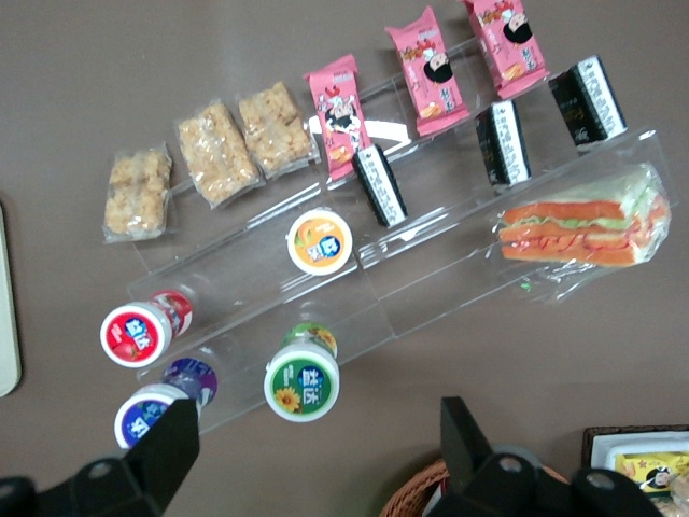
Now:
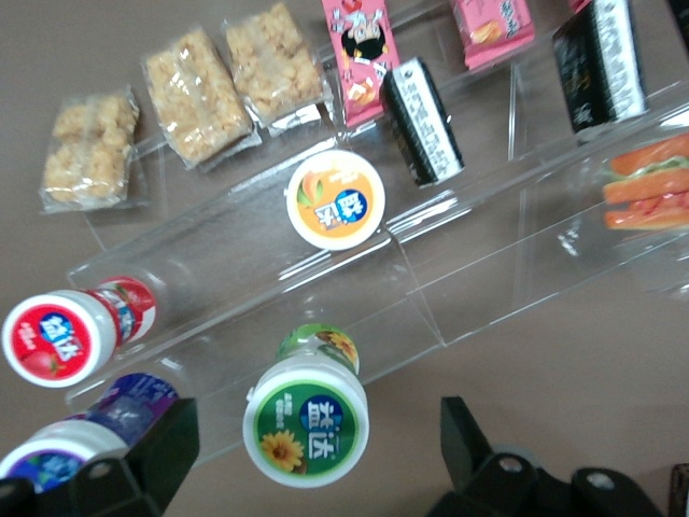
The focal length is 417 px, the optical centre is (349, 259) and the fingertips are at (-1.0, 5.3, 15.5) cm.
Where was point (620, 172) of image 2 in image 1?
[508, 222]
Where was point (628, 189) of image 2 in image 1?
[511, 233]
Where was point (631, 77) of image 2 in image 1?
[518, 156]
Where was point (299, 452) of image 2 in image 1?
[298, 400]
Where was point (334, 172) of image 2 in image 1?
[318, 225]
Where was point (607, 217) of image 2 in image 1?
[503, 250]
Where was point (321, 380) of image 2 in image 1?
[310, 357]
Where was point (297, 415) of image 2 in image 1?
[296, 378]
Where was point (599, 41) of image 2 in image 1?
[496, 132]
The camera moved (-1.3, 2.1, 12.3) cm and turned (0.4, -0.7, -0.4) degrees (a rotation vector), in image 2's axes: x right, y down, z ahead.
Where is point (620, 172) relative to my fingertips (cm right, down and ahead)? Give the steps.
Match in image 1: (508, 222)
Lens distortion: small
With the camera's turn undone = (508, 222) rotated by (-0.4, 0.7, 0.4) degrees = (514, 226)
Disparity in x = 514 - 620 = -106 px
Pixels from centre = 514 - 349 = 165 px
Depth = (focal length · move right - pixels from centre · move ahead) / disparity = (417 · (-1.3) - 165 · 12.3) / (-106) = (-542.1 - 2029.5) / (-106) = -2571.6 / (-106) = 24.3 cm
Right of the camera ≈ 16.1 cm
Down from the camera ≈ -5.1 cm
Offset = (right, down, depth) - fingertips = (16.1, -5.1, 24.3) - (-1.0, 5.3, 15.5) = (17.1, -10.4, 8.8) cm
Would the fingertips close on that exact spot? no
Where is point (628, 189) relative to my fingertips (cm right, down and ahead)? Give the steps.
Match in image 1: (511, 233)
Lens distortion: small
With the camera's turn undone = (511, 233) rotated by (-0.4, 0.7, 0.4) degrees = (517, 237)
Disparity in x = 517 - 628 = -111 px
Pixels from centre = 517 - 349 = 168 px
Depth = (focal length · move right - pixels from centre · move ahead) / disparity = (417 · (-1.3) - 168 · 12.3) / (-111) = (-542.1 - 2066.4) / (-111) = -2608.5 / (-111) = 23.5 cm
Right of the camera ≈ 15.9 cm
Down from the camera ≈ -4.0 cm
Offset = (right, down, depth) - fingertips = (15.9, -4.0, 23.5) - (-1.0, 5.3, 15.5) = (16.9, -9.3, 8.0) cm
Would the fingertips close on that exact spot? no
